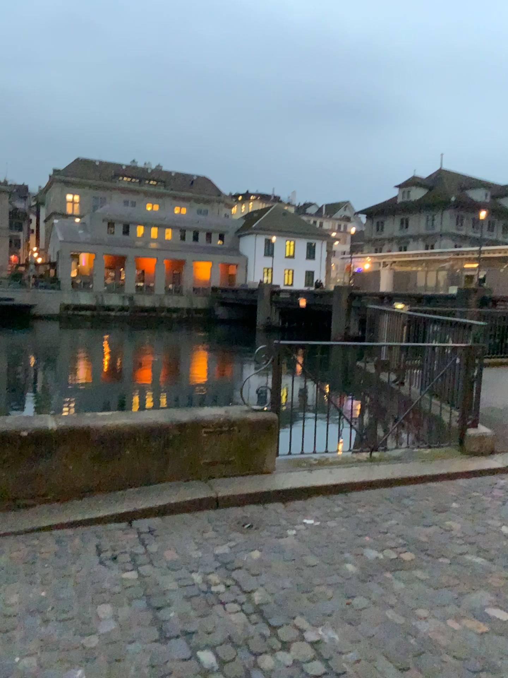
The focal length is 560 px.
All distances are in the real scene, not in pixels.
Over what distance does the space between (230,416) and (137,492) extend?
88 cm

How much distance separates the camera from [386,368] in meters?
4.98

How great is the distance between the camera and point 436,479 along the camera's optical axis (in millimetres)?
4609

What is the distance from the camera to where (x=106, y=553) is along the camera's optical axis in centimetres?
307

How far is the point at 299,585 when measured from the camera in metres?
2.76

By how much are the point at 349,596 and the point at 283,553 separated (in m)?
0.55

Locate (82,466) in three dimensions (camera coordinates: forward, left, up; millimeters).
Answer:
(3906, 1192, -937)

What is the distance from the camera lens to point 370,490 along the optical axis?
4289mm

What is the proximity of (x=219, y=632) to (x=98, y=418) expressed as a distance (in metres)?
1.95

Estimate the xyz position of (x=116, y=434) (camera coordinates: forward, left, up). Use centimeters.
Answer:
(400, 97, -73)

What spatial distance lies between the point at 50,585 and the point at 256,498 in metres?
1.68

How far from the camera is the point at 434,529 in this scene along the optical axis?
139 inches

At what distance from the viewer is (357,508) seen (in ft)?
12.7

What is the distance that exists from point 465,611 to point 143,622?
145cm

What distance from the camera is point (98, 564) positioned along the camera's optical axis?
295cm

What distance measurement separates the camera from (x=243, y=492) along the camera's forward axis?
409cm

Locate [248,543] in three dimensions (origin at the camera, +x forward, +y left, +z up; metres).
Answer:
(3.27, 0.02, -1.23)
